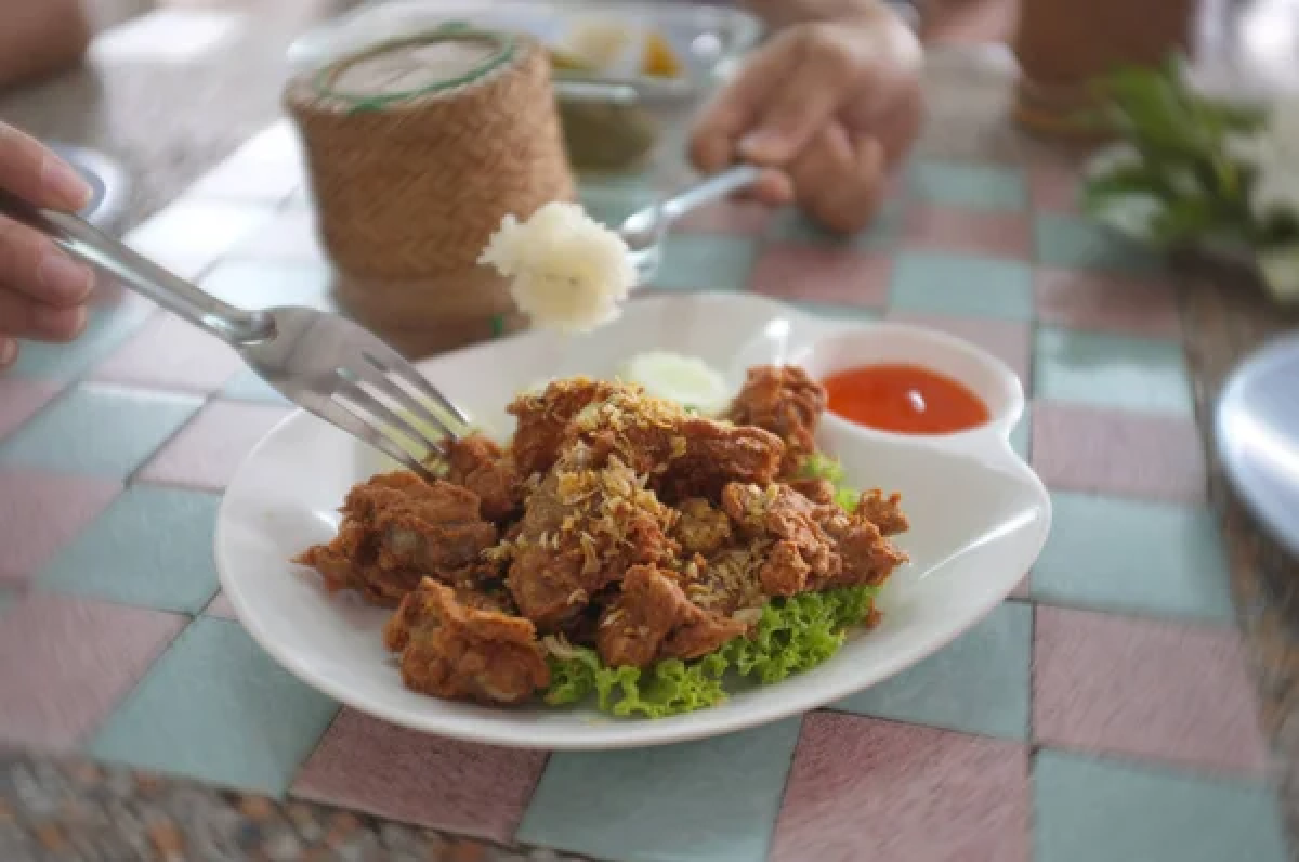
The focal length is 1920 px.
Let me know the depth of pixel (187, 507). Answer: 69 cm
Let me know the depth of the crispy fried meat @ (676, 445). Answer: 60 cm
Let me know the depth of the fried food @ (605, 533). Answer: 57 cm
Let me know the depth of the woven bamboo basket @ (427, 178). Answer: 74 cm
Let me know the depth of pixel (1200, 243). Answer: 85 cm
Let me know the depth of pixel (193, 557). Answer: 66 cm
